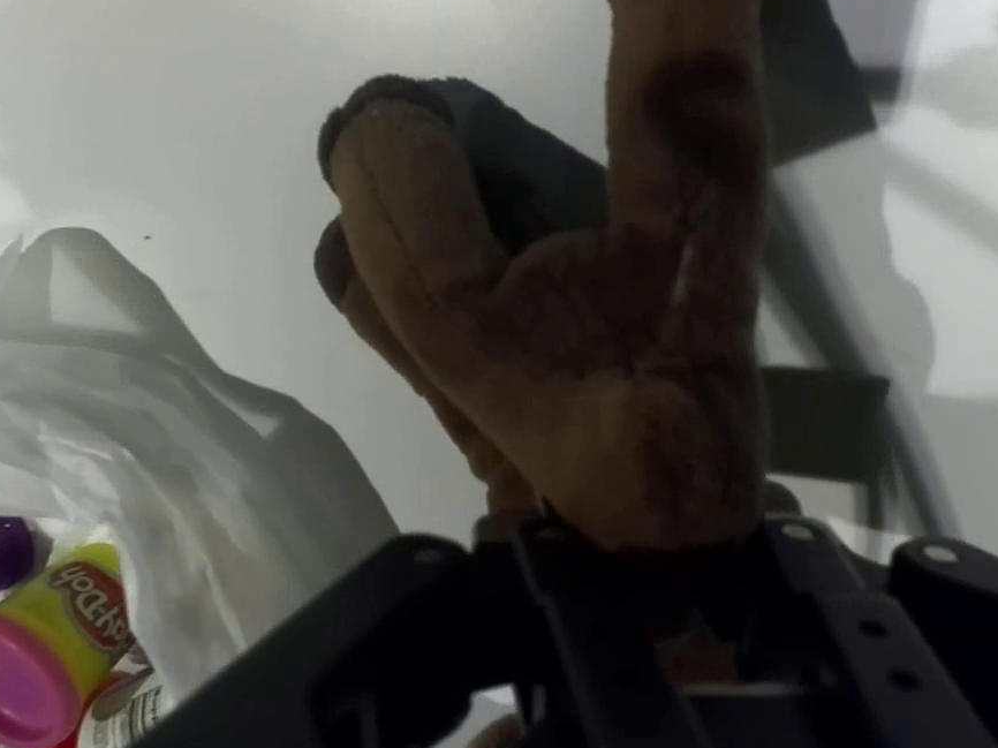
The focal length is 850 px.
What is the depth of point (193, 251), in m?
0.246
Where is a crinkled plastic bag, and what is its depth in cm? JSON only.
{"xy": [46, 408], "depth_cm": 21.1}
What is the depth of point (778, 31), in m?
0.177
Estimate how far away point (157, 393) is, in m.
0.226
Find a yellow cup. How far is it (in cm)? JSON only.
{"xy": [25, 652], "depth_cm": 25.8}
